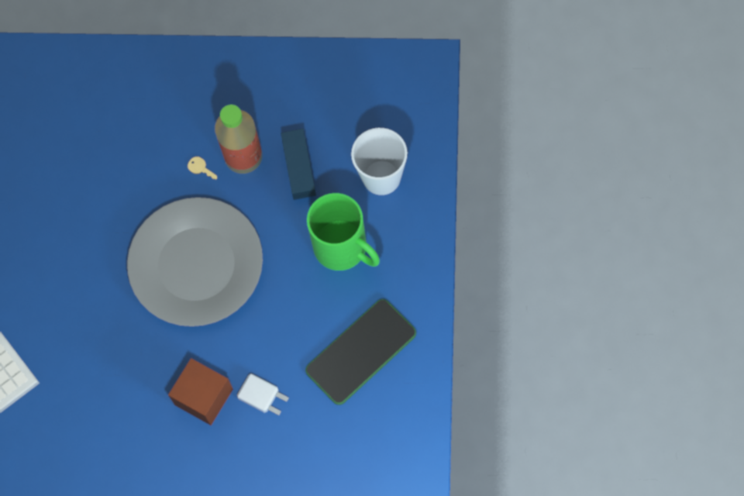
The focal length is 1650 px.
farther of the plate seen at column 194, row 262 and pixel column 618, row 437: Pixel column 618, row 437.
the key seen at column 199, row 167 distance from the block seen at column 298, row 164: 0.15 meters.
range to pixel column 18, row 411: 2.34 meters.
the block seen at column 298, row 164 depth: 2.42 meters.
